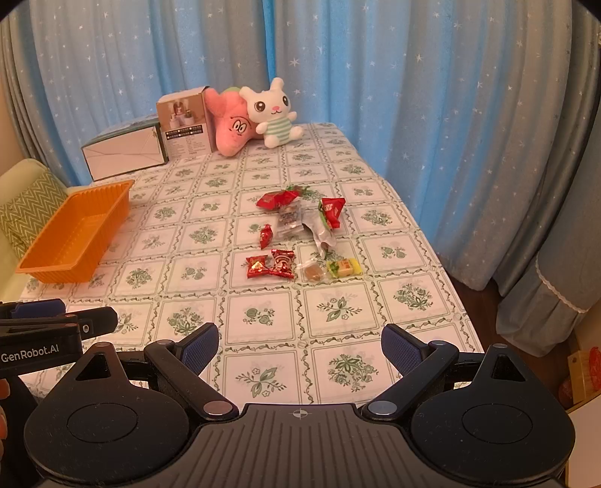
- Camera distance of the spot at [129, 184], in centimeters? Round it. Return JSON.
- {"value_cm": 50}
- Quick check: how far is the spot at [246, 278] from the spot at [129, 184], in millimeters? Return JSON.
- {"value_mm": 360}
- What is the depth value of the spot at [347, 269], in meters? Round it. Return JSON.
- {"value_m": 0.38}
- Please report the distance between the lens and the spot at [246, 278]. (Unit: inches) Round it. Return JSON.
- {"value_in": 15}
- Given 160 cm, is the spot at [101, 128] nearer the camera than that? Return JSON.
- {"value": true}
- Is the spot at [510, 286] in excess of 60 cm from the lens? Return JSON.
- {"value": true}
